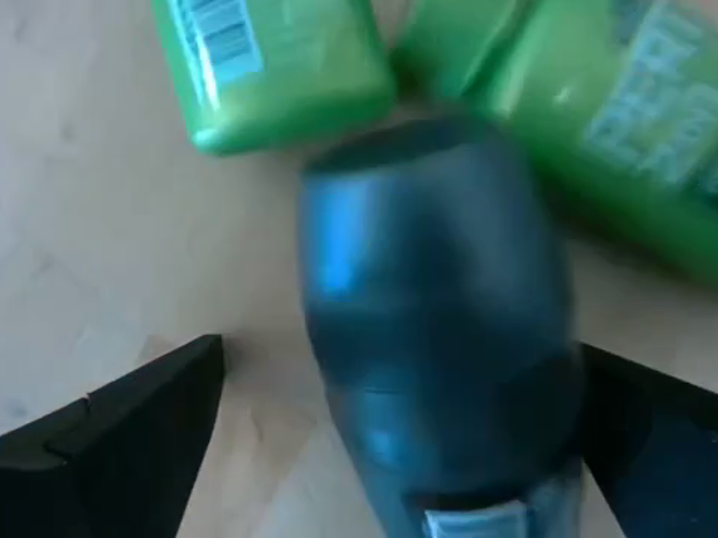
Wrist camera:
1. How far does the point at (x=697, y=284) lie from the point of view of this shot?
approx. 11 centimeters
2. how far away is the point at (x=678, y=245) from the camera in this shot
approx. 9 centimeters
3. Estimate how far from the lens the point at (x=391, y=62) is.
approx. 9 centimeters
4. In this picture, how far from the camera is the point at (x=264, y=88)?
approx. 8 centimeters
